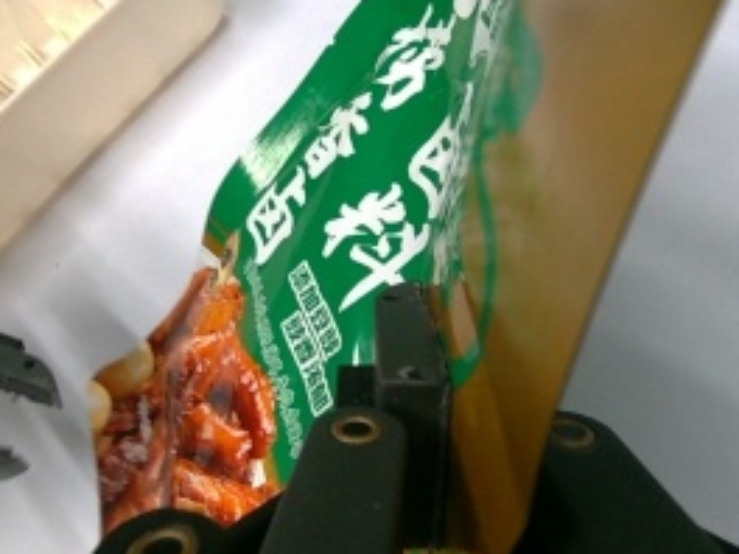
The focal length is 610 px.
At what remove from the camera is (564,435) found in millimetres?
71

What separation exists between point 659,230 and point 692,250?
0.01 metres

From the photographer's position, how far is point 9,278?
28.7 centimetres

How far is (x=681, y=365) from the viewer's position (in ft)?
0.53

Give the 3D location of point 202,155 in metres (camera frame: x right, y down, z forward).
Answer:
(-0.077, -0.056, 0.281)

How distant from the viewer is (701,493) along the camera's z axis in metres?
0.15

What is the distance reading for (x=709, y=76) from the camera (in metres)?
0.20

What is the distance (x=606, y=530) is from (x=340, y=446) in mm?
29

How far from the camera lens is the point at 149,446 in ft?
0.63

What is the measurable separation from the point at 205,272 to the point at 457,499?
17.8 centimetres

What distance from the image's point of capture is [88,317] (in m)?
0.25

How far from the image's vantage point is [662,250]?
0.18 meters

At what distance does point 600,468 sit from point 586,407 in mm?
109

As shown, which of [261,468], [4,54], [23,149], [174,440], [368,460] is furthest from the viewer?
[4,54]

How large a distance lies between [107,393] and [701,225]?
7.95 inches

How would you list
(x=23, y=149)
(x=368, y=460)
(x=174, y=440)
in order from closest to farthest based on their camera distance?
1. (x=368, y=460)
2. (x=174, y=440)
3. (x=23, y=149)

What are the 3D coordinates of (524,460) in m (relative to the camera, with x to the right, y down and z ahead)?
(0.016, 0.019, 0.062)

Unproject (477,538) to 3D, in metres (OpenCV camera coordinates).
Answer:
(0.013, 0.031, 0.072)

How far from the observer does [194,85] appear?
31.6 cm

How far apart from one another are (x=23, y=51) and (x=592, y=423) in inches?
16.61

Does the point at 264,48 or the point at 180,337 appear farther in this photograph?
the point at 264,48

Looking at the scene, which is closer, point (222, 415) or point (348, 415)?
point (348, 415)

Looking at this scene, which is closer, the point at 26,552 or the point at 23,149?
the point at 26,552
